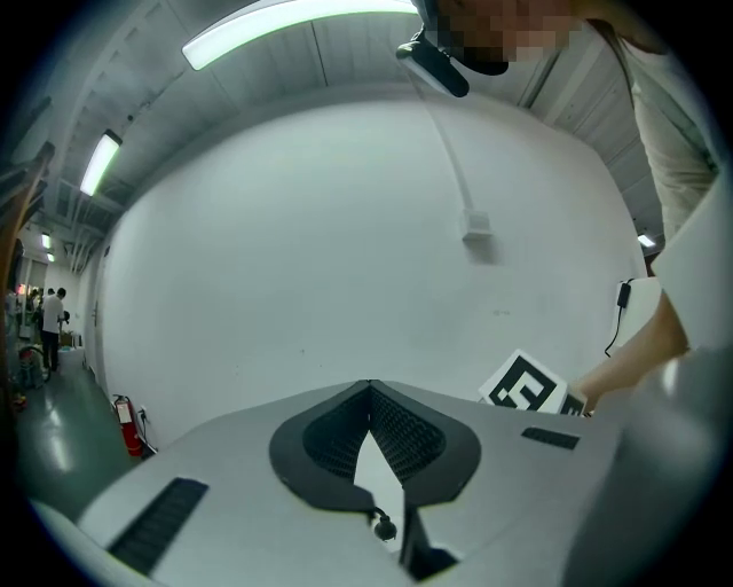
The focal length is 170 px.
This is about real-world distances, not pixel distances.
- What is the distance between the spot at column 419, row 322 and the spot at column 499, row 243, measured point to point?
- 36.9 centimeters
- I want to know how far the spot at column 304, row 303 is from the camera.
- 47.6 centimeters
- What's the depth to the spot at column 464, row 339?
- 42.5 centimeters
- Is the spot at column 499, row 243 more than 30 centimeters from where the picture was taken? Return a boolean.
- True
